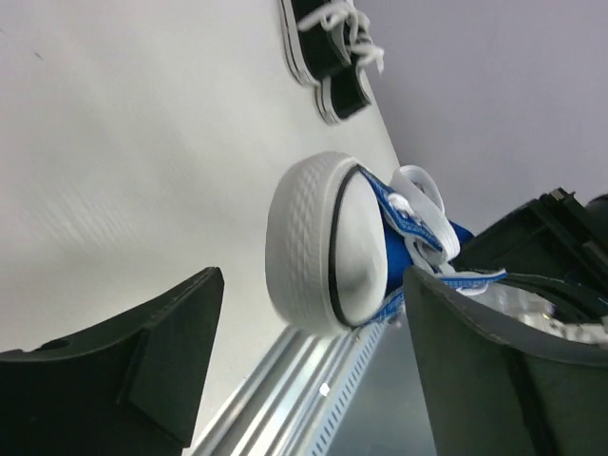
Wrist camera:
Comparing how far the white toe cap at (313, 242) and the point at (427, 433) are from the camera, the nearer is the white toe cap at (313, 242).
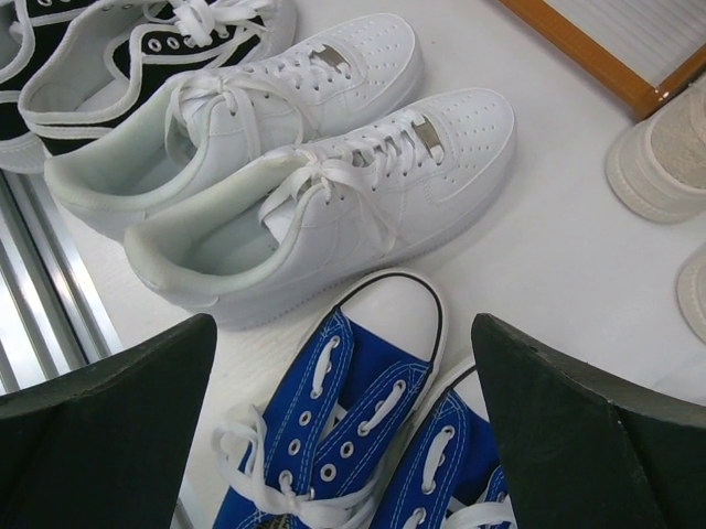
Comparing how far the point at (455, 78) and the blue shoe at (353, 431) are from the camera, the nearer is the blue shoe at (353, 431).
